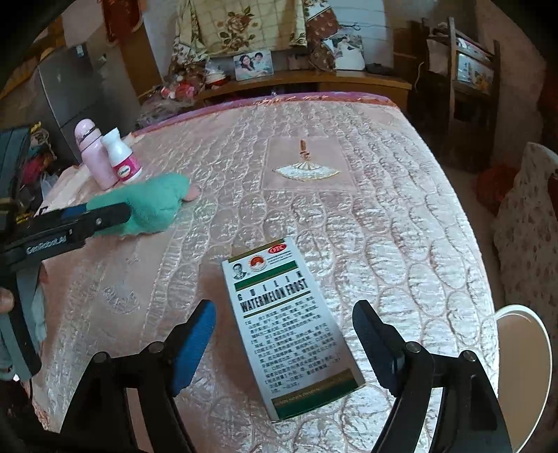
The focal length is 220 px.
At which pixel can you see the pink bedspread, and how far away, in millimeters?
(366, 223), 174 millimeters

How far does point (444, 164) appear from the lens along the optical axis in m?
0.880

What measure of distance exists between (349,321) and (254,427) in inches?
3.59

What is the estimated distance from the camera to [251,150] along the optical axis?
286mm

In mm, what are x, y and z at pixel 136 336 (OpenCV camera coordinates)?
(-121, 75, 140)

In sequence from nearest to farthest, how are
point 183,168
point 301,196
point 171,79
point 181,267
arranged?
1. point 181,267
2. point 301,196
3. point 183,168
4. point 171,79

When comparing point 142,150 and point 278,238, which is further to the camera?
point 142,150

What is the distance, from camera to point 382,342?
0.257 ft

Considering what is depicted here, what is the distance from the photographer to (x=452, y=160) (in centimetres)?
83.3

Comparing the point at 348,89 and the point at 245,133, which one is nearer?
the point at 245,133

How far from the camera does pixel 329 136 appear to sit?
28.4 cm

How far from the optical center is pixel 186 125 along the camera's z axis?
0.454 metres

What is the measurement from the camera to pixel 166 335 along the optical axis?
13.9cm

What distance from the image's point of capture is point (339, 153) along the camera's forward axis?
0.250 meters

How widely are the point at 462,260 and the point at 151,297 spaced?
273 mm

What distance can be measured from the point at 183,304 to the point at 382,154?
280 millimetres

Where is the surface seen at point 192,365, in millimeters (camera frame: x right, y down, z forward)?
(-37, 50, 76)

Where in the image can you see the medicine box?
[289, 331]

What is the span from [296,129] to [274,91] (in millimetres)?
1088
